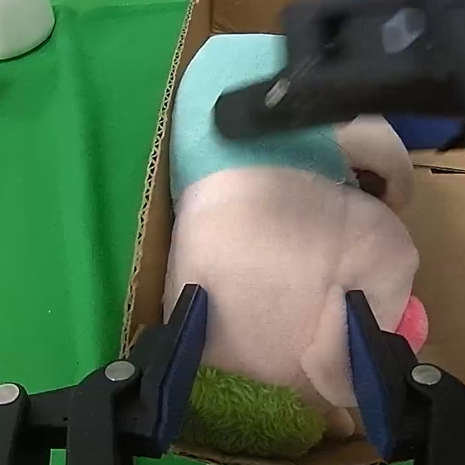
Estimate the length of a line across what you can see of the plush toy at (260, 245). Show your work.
Physical span ≈ 8.3 cm
Endpoints: (169, 254), (406, 232)
Span in pixels = √((406 − 169)² + (254 − 232)²) = 238 px
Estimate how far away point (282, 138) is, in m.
0.14
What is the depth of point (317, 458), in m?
0.11
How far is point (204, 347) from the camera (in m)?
0.11
